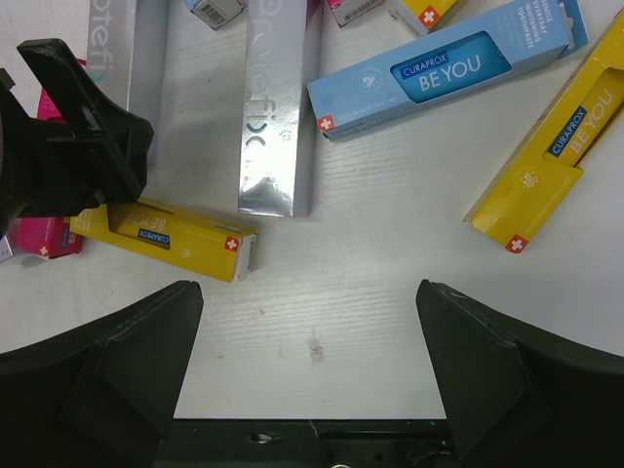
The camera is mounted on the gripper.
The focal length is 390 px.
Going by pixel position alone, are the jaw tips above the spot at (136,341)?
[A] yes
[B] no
[A] yes
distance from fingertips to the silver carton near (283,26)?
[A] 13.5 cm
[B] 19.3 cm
[B] 19.3 cm
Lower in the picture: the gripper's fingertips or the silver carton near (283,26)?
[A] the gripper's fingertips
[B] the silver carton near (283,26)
[A] the gripper's fingertips
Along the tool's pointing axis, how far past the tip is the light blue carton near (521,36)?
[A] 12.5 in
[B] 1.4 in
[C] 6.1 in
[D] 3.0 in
[C] 6.1 in
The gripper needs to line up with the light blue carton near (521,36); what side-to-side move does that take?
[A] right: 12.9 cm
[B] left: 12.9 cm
[A] right: 12.9 cm
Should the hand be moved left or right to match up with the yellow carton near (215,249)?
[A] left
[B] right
[A] left
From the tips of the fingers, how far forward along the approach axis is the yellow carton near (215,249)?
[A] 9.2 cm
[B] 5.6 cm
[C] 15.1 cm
[A] 9.2 cm
